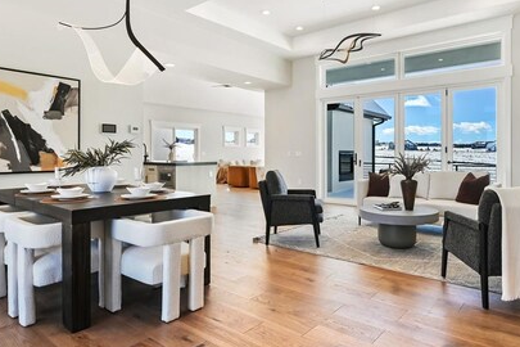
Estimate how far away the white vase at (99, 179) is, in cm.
294.3
